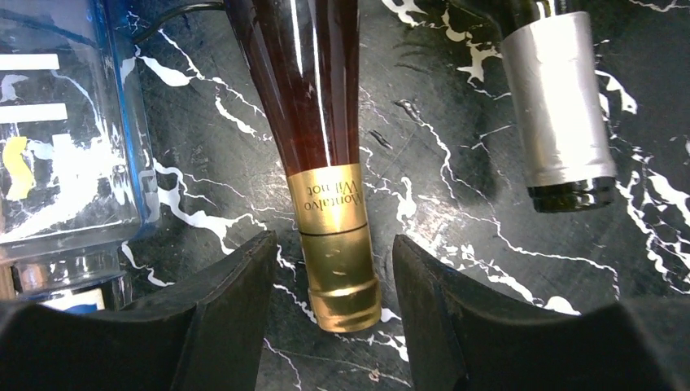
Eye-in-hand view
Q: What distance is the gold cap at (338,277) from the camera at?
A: about 13.0 centimetres
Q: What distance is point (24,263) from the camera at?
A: about 11.0 centimetres
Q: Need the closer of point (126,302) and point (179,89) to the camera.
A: point (126,302)
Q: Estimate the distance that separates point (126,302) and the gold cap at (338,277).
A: about 8.1 centimetres
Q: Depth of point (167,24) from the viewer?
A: about 17.9 centimetres
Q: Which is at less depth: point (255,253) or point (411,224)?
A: point (255,253)
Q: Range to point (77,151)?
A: about 10.7 centimetres
